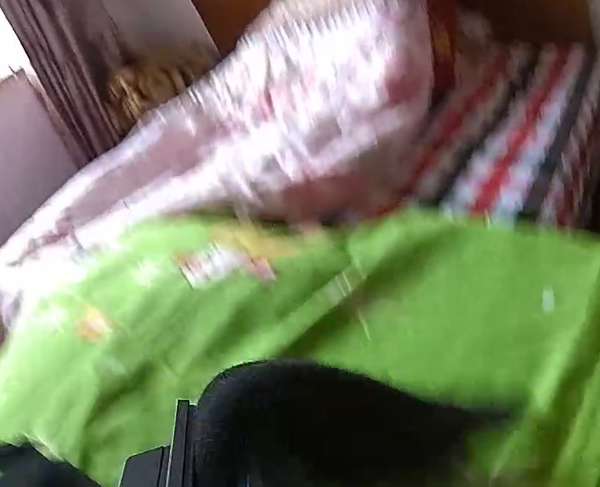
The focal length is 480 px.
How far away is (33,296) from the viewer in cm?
68.0

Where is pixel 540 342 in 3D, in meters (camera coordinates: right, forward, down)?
(0.158, 0.281, 0.058)

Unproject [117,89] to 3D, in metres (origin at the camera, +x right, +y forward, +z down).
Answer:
(-0.736, 1.858, -0.664)

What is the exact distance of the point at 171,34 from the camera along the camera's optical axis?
209.0cm

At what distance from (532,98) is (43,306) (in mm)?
1036

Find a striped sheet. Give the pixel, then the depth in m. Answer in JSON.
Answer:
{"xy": [515, 132], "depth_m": 0.890}

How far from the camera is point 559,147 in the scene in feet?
2.640

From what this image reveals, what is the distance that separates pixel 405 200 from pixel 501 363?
0.552 m

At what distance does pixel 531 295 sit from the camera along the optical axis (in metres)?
0.315

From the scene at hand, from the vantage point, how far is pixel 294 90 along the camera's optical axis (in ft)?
3.835

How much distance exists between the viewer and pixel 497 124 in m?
0.936

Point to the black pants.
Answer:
[319, 414]

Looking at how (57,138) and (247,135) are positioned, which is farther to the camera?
(57,138)

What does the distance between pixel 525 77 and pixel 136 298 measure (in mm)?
1059

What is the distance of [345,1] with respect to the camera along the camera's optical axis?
1.097 metres

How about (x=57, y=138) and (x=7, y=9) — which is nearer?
(x=7, y=9)

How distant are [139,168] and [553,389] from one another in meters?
1.109

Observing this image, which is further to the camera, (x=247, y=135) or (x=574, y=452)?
(x=247, y=135)

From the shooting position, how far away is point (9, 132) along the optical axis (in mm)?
1844
